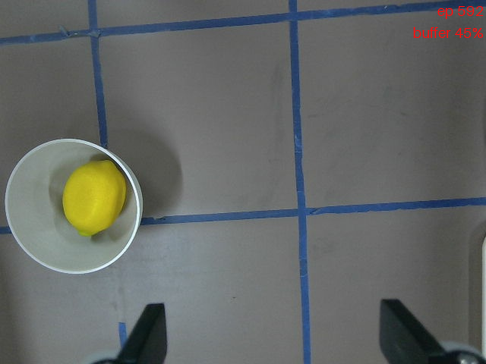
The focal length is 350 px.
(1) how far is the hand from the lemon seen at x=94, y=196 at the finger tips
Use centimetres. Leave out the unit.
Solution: 31
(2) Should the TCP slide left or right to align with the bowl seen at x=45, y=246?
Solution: left
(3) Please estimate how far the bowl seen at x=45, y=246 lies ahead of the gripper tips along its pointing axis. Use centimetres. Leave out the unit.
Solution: 25
